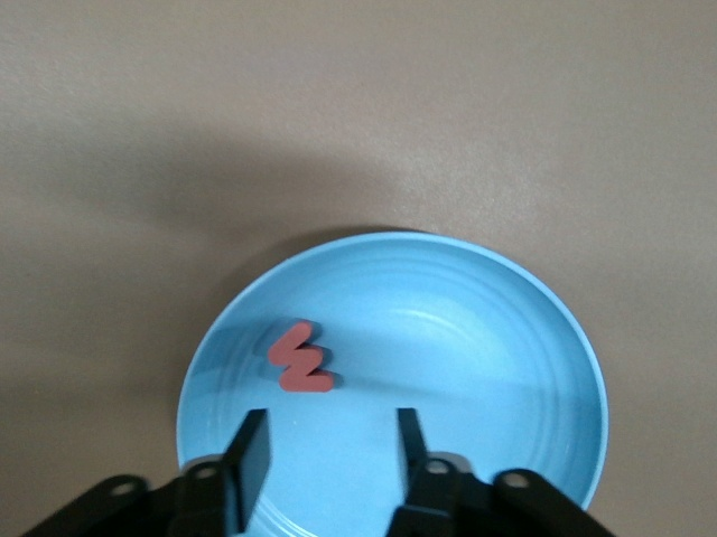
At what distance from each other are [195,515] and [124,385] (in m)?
0.15

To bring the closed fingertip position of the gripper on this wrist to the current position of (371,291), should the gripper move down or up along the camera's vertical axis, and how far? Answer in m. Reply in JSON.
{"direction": "up", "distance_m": 0.050}

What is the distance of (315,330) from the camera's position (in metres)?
0.21

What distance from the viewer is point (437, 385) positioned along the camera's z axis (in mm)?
214

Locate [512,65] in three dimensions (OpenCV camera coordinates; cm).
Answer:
(6.8, -9.1, 19.2)

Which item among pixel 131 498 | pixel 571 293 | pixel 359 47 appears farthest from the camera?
pixel 571 293

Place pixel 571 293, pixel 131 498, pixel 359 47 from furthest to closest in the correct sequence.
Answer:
pixel 571 293, pixel 359 47, pixel 131 498

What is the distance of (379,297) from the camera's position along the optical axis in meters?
0.20

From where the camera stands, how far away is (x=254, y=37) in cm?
18.6

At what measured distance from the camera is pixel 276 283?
0.611 feet

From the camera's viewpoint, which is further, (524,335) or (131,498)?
(524,335)

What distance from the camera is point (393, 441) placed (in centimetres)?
21.9

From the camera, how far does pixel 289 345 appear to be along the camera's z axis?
0.661ft

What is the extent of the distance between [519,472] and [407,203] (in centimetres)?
12.6

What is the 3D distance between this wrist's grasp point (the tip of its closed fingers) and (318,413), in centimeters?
5.3

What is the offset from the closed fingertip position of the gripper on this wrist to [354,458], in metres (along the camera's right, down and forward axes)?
(0.008, 0.036, 0.055)

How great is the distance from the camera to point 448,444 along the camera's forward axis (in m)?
0.22

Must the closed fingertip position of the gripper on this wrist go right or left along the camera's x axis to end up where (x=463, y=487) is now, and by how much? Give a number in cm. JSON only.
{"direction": "right", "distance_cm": 3.7}

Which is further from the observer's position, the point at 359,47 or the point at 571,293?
the point at 571,293

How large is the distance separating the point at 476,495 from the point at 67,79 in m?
0.23

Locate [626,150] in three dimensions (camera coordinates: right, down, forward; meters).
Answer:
(0.124, -0.056, 0.200)

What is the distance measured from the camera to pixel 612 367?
220mm

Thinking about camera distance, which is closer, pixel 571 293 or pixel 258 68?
pixel 258 68

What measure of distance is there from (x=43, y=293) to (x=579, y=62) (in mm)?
270

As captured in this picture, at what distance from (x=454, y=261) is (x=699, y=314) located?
0.437ft

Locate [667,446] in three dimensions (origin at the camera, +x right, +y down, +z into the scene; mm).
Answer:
(163, 94, 229)

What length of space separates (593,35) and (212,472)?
226 millimetres
